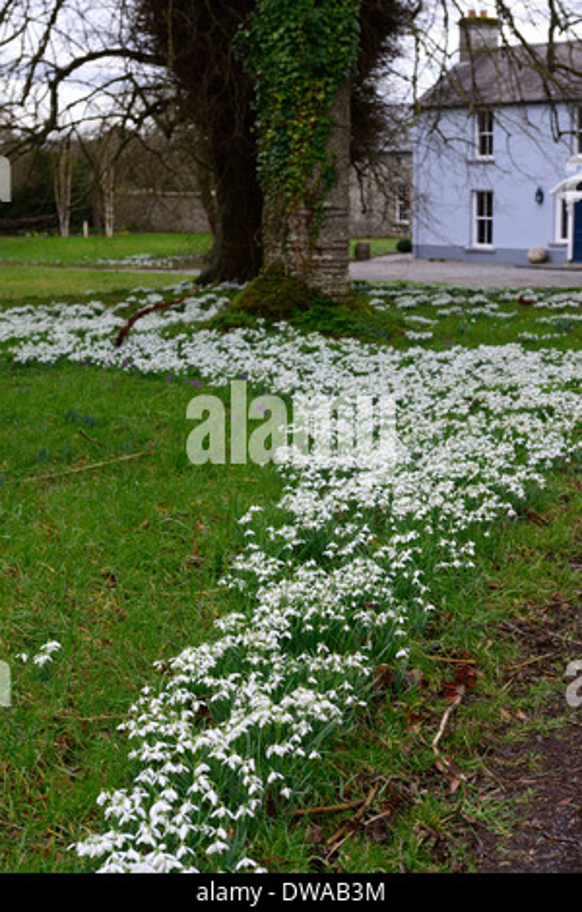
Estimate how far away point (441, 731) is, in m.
2.968
